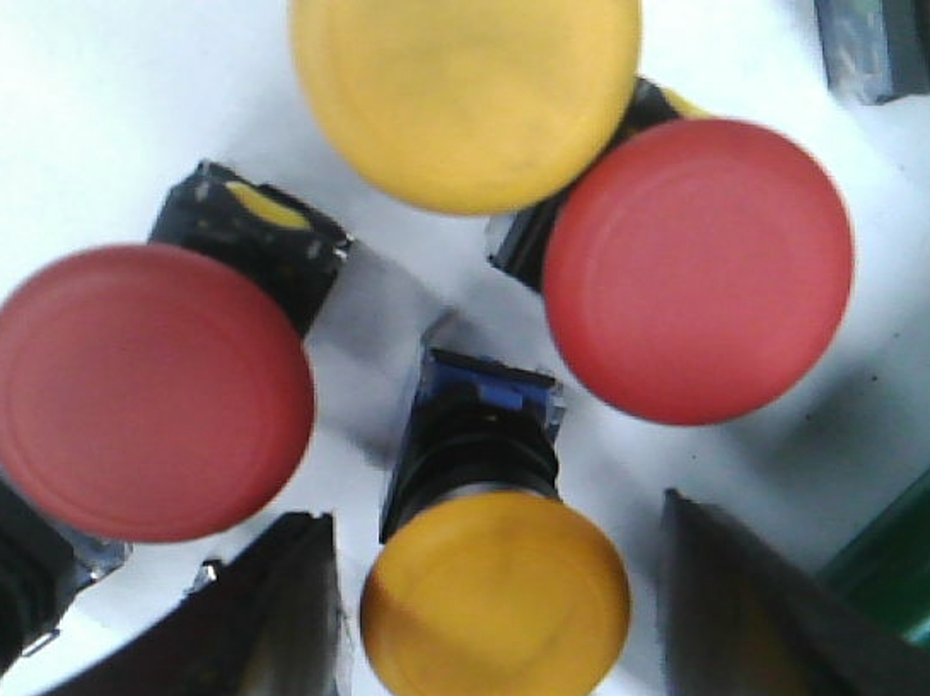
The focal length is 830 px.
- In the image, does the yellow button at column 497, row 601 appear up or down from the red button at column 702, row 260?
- down
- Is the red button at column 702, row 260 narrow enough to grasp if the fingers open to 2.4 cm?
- no
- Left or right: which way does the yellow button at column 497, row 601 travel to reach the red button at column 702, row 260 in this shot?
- right
